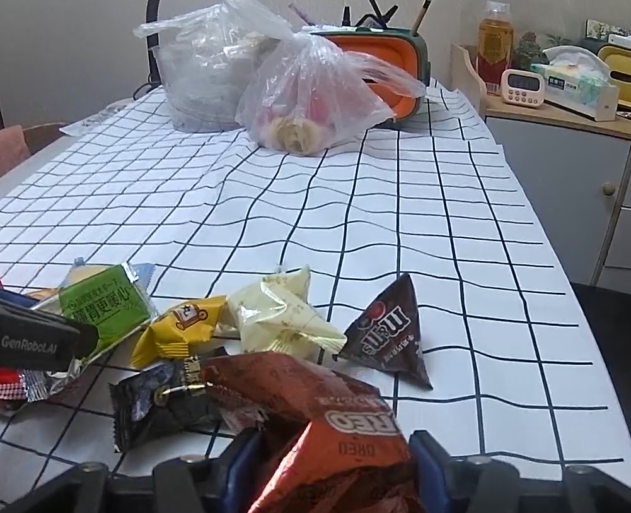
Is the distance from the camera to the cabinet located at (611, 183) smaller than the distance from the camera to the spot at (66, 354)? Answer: no
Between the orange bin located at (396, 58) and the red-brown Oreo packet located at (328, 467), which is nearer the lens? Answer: The nearer one is the red-brown Oreo packet.
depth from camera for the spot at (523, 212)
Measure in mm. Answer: Around 445 millimeters.
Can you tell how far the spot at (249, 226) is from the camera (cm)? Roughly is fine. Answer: Depth: 43 centimeters.
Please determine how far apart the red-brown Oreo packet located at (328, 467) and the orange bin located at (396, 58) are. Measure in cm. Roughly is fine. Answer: Close to 61 centimeters.
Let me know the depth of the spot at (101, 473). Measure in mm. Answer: 78 millimeters.
